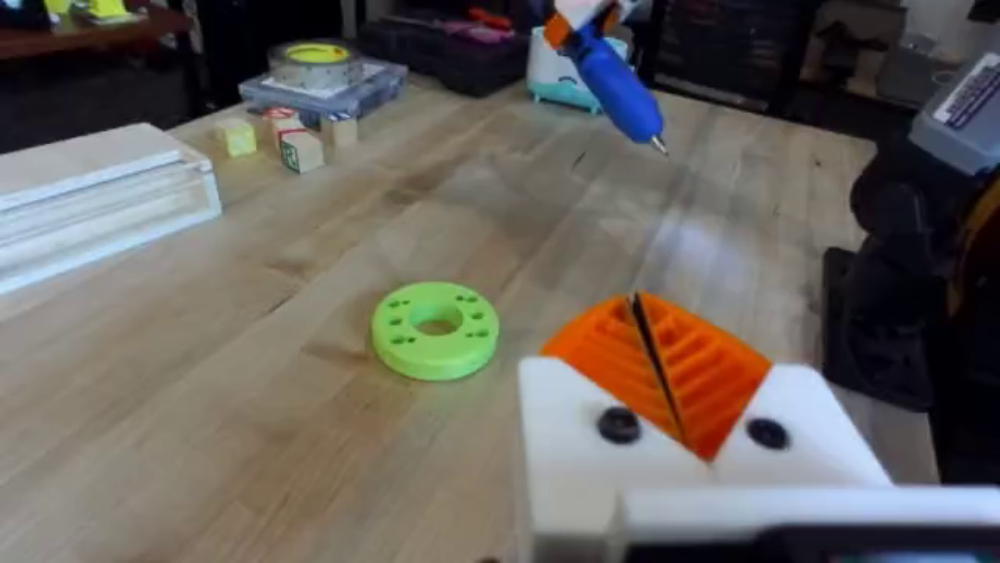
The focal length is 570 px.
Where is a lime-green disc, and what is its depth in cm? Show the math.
Location: (435, 322)
Edges: (372, 331), (497, 331)
Span in pixels = 497 - 372 = 125 px
Real span ≈ 8.5 cm
Distance = focal length · real span / span in pixels = 570 · 8.5 / 125 = 38.8 cm
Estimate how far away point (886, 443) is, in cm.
37.1
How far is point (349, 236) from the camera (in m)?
0.503
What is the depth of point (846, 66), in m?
1.781
